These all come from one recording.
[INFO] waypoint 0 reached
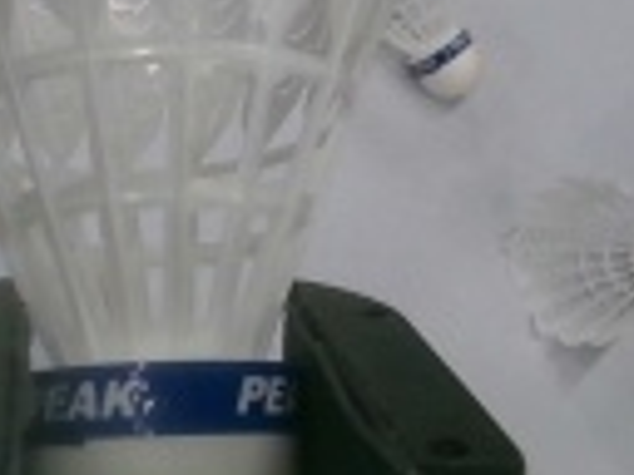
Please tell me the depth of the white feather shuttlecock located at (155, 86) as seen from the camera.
8.4 cm
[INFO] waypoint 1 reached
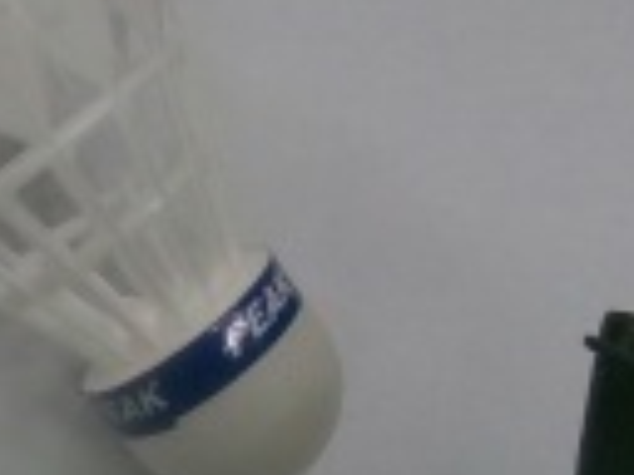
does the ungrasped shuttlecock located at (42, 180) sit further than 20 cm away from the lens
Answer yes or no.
no
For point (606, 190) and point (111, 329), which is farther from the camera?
point (606, 190)
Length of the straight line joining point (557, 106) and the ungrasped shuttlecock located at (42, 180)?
11.9 cm
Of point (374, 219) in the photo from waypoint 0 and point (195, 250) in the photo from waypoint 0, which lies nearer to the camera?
point (195, 250) in the photo from waypoint 0
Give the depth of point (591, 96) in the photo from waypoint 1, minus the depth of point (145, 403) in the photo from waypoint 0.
12.1 cm
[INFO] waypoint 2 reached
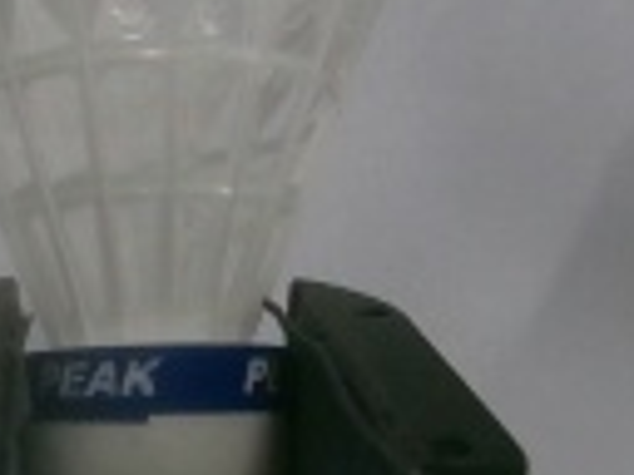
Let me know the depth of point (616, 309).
30.9 cm
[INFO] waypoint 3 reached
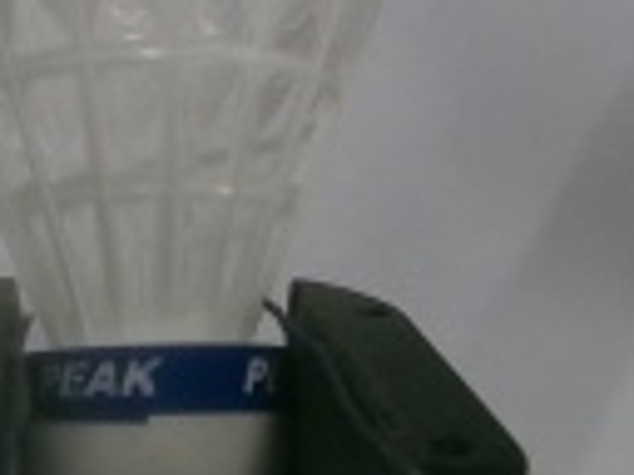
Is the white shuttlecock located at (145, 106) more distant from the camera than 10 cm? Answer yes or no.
no
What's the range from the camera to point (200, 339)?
8.4 cm
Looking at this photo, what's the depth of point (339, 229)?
29.4 cm
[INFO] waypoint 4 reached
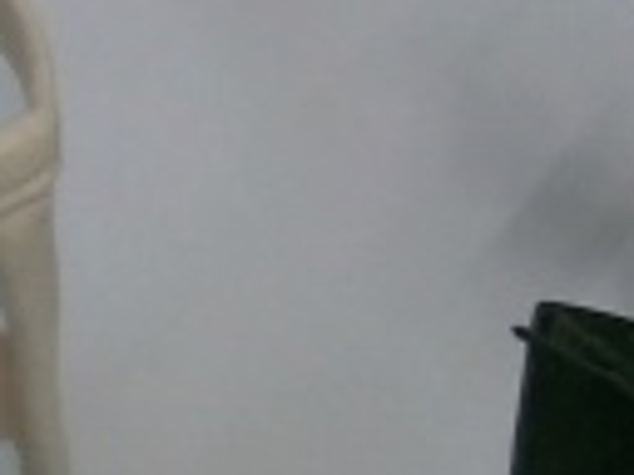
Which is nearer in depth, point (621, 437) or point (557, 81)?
point (621, 437)
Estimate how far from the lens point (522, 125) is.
53.4 cm
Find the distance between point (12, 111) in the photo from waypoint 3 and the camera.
7.8 cm
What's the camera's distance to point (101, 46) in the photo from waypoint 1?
10.1 cm
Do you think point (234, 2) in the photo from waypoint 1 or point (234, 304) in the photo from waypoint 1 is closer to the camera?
point (234, 304) in the photo from waypoint 1
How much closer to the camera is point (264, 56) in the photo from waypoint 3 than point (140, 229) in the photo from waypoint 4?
29.5 cm
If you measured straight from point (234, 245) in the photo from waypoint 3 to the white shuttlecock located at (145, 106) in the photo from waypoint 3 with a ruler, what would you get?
1.3 cm
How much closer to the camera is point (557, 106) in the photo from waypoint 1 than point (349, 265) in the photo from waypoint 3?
9.1 cm
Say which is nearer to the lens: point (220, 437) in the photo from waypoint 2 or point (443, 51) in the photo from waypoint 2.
point (220, 437) in the photo from waypoint 2
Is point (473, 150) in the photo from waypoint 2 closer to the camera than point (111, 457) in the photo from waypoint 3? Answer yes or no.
no
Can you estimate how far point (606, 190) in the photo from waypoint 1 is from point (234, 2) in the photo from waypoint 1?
7.1 cm
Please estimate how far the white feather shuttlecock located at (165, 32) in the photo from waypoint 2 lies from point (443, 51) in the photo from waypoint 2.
23.6 cm
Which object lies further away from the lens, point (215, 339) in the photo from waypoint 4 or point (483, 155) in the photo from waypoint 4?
point (483, 155) in the photo from waypoint 4
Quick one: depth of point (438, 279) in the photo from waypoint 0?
43.9 cm
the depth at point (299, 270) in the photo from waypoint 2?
25.6 cm
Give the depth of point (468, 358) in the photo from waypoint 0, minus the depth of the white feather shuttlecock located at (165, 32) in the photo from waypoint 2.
35.2 cm
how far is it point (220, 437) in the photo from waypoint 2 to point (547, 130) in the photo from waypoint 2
24.7 cm
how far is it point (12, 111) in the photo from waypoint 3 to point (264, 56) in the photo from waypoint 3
2.0 cm
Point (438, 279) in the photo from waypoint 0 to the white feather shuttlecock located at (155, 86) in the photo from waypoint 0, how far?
36.0 cm
